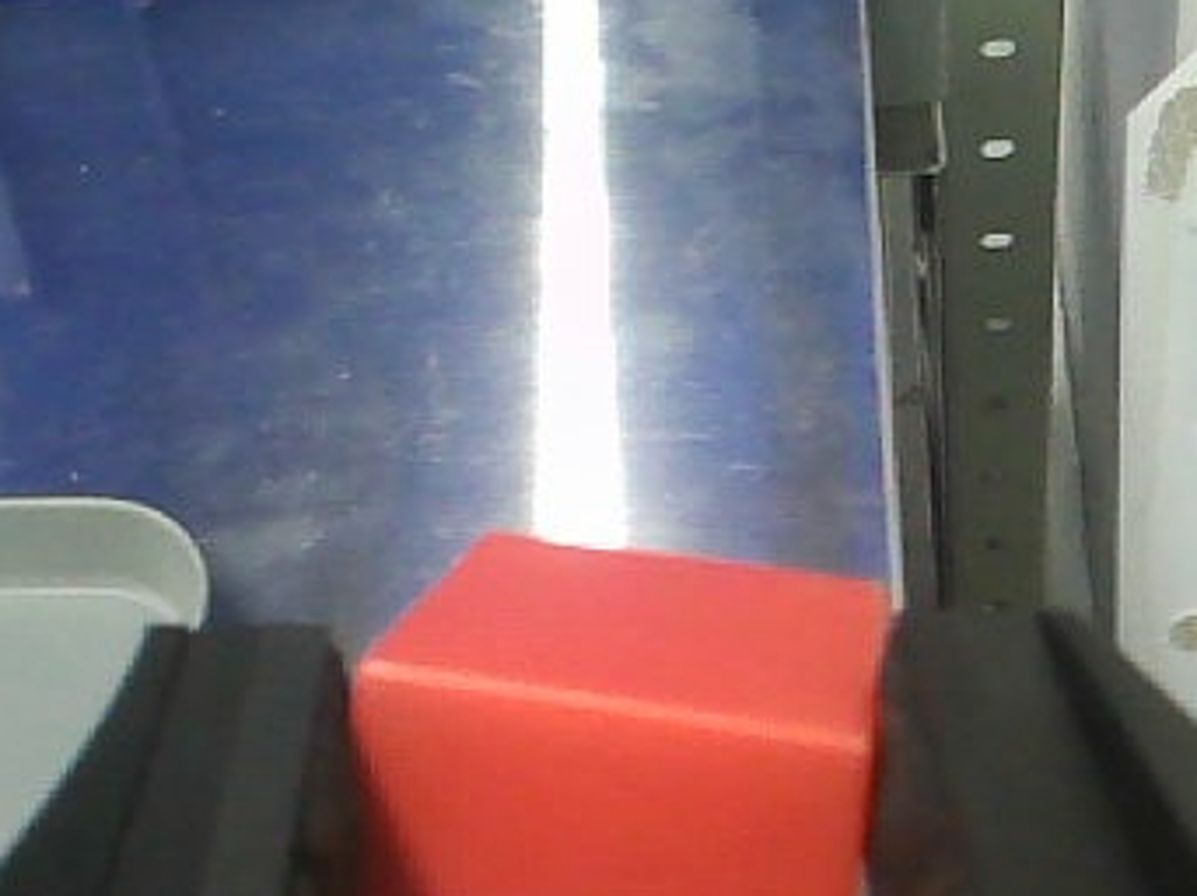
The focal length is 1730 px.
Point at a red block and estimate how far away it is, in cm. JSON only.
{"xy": [614, 743], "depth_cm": 10.4}
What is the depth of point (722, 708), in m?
0.104
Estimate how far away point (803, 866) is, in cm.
10.4
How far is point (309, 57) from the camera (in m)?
0.500
